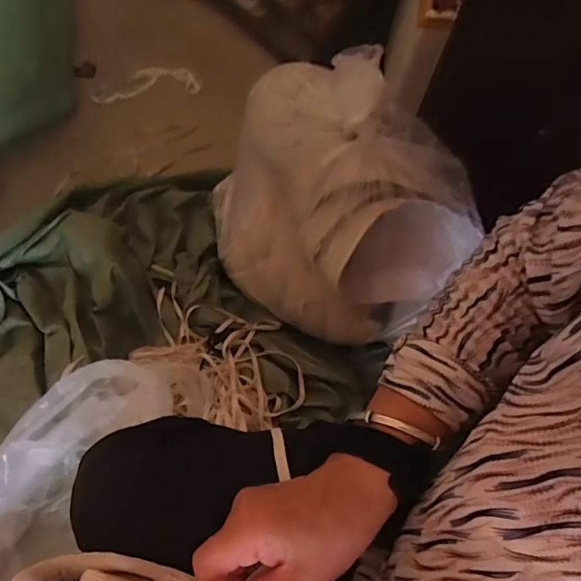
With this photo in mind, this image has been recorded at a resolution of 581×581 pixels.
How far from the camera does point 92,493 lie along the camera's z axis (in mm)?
347

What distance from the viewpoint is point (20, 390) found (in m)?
0.727

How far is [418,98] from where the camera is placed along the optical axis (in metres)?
1.414

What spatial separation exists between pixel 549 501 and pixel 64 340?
74.0 centimetres

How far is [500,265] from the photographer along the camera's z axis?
0.340m

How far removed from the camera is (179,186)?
3.817ft

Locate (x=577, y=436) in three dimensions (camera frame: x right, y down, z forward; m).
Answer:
(0.122, 0.067, 0.233)

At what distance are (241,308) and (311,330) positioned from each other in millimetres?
167

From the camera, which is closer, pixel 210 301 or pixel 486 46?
pixel 210 301

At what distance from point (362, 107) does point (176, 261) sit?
442 millimetres

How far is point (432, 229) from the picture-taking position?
823mm

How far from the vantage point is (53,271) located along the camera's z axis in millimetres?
912

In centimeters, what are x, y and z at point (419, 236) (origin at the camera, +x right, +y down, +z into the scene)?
(18.3, -6.8, 82.8)

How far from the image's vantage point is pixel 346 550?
0.899 feet

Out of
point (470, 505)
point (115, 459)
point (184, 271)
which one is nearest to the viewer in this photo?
point (470, 505)

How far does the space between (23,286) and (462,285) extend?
781mm

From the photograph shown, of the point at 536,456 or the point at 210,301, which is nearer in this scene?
the point at 536,456

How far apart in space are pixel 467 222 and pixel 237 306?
0.402 meters

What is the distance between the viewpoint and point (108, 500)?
1.145 ft

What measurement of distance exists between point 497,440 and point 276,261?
0.634 m

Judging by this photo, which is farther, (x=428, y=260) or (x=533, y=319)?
(x=428, y=260)

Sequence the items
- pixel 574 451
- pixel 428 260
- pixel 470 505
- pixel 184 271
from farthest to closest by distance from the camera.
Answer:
pixel 184 271
pixel 428 260
pixel 470 505
pixel 574 451

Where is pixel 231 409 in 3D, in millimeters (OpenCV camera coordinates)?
(-91, 181, 712)
